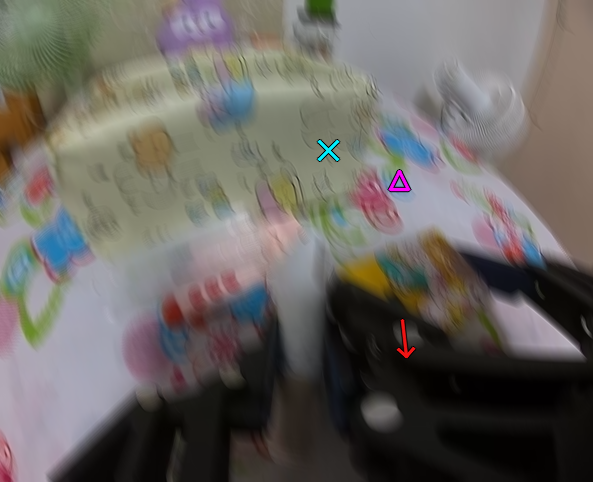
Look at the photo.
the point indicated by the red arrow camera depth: 59 mm
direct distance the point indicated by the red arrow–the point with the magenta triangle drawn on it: 213 mm
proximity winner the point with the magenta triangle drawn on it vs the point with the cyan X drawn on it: The point with the cyan X drawn on it
